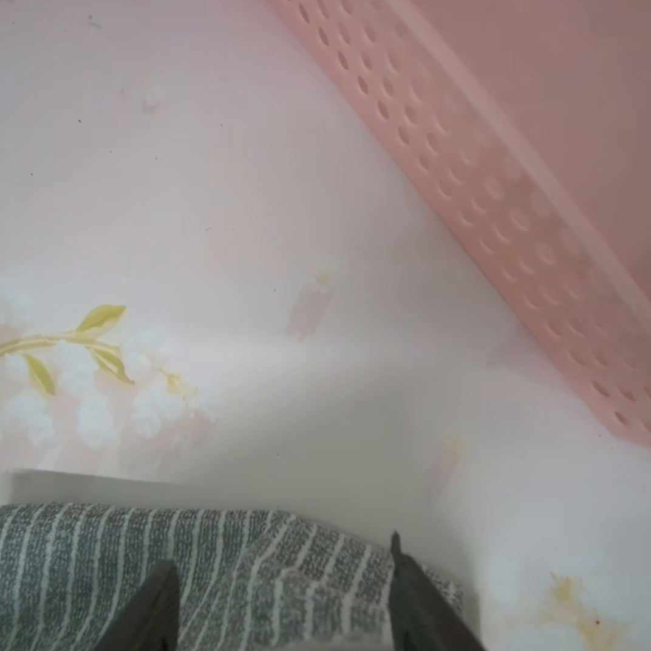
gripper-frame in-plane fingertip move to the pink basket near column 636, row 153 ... Right 16.7 cm, up 8.0 cm.
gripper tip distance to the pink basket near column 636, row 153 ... 23.8 cm.
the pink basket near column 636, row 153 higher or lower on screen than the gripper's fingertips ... Higher.
